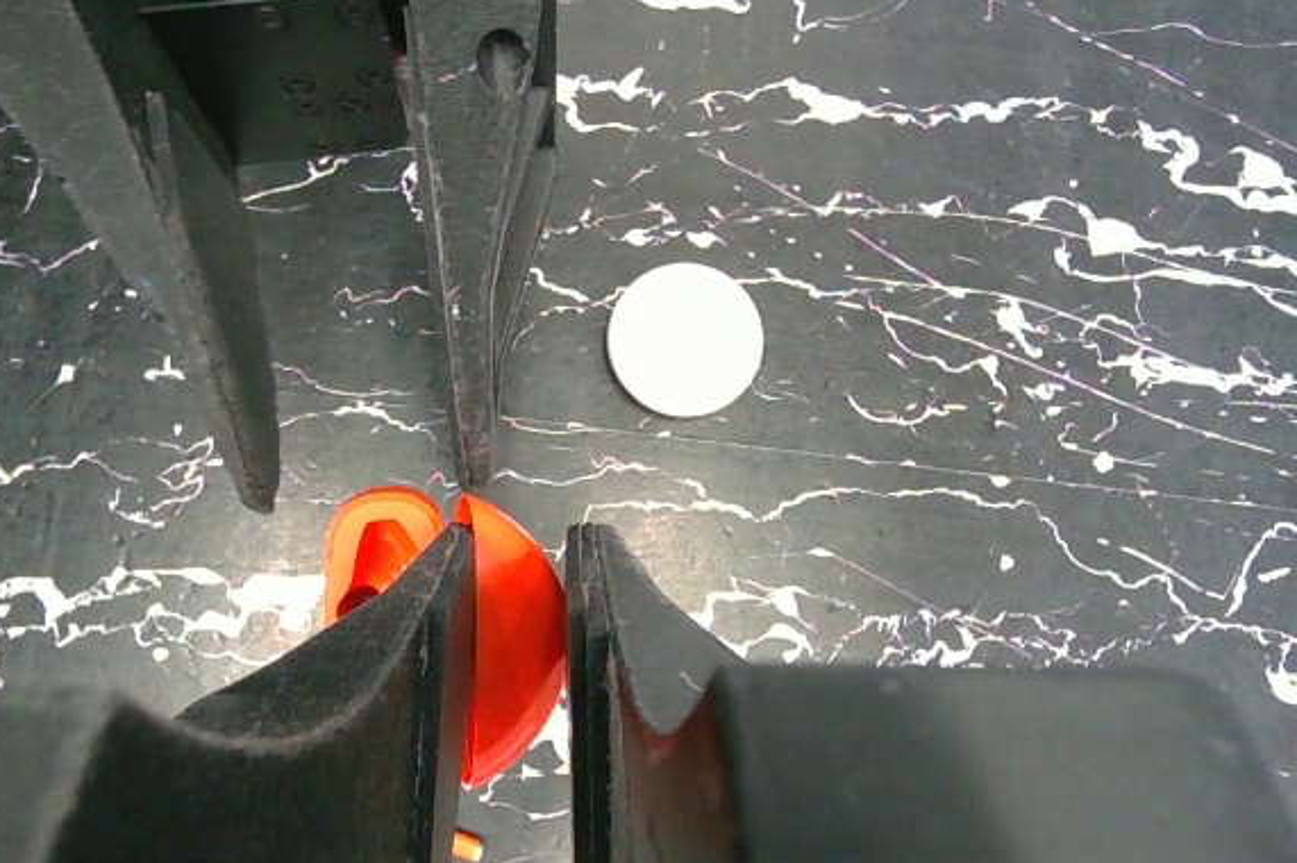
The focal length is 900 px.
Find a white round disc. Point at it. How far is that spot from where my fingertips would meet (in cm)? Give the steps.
Where the fingertips would meet: at (523, 540), depth ≈ 14.9 cm
White round disc: at (684, 341), depth ≈ 28.6 cm
Ahead = object depth - fingertip depth = 28.6 - 14.9 = 13.7 cm
Right of the fingertips ≈ 4.4 cm
Down from the fingertips ≈ -4.8 cm
Distance = √(ahead² + right² + down²) = √(13.7² + 4.4² + (-4.8)²) = 15.2 cm
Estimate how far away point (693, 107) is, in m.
0.315
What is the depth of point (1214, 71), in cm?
32.0
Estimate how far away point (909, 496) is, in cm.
29.2
